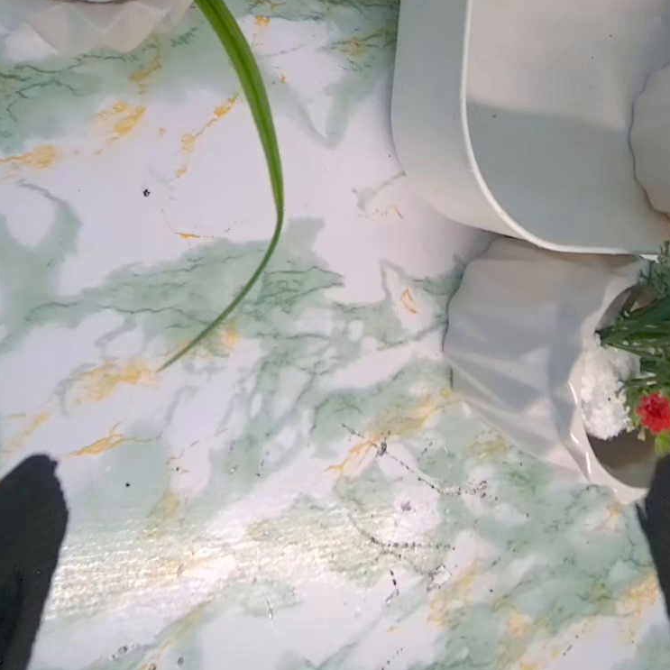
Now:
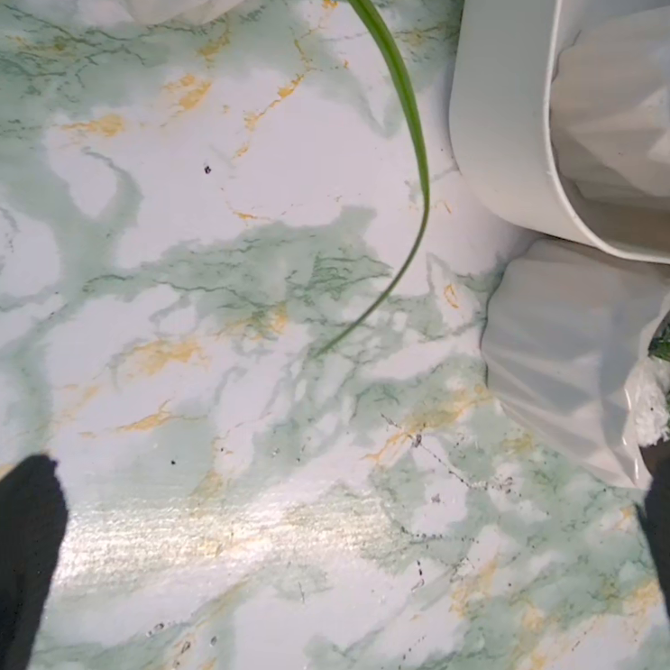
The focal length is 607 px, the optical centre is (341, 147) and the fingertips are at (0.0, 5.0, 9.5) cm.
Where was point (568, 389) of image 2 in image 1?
[520, 387]
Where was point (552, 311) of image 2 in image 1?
[504, 309]
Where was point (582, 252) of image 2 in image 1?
[529, 247]
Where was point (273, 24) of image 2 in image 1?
[205, 45]
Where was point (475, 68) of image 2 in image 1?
[408, 73]
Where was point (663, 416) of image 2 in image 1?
[621, 405]
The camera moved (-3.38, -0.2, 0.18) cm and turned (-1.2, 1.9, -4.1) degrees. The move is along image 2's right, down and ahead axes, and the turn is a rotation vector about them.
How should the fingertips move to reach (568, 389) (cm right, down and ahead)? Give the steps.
In image 1: (520, 387)
Lens distortion: small
With the camera's turn undone = (520, 387) rotated by (1.2, -1.9, 4.1) degrees = (480, 382)
Parallax in x = 480 - 568 = -88 px
Pixels from centre = 480 - 341 = 139 px
Depth = (focal length * move right - pixels from centre * move ahead) / parallax = (607 * (-3.38) - 139 * 0.18) / (-88) = (-2051.66 - 25.02) / (-88) = -2076.68 / (-88) = 23.6 cm
Right of the camera ≈ 8.8 cm
Down from the camera ≈ 8.9 cm
From the fingertips = (right, down, depth) - fingertips = (8.8, 8.9, 23.6) - (0.0, 5.0, 9.5) = (8.8, 3.9, 14.1) cm
Between the fingers? no
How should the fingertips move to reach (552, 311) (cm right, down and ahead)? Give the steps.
In image 1: (504, 309)
Lens distortion: small
With the camera's turn undone = (504, 309) rotated by (1.2, -1.9, 4.1) degrees = (470, 305)
Parallax in x = 470 - 552 = -82 px
Pixels from centre = 470 - 341 = 129 px
Depth = (focal length * move right - pixels from centre * move ahead) / parallax = (607 * (-3.38) - 129 * 0.18) / (-82) = (-2051.66 - 23.22) / (-82) = -2074.88 / (-82) = 25.3 cm
Right of the camera ≈ 8.8 cm
Down from the camera ≈ 6.4 cm
From the fingertips = (right, down, depth) - fingertips = (8.8, 6.4, 25.3) - (0.0, 5.0, 9.5) = (8.8, 1.4, 15.8) cm
Between the fingers? no
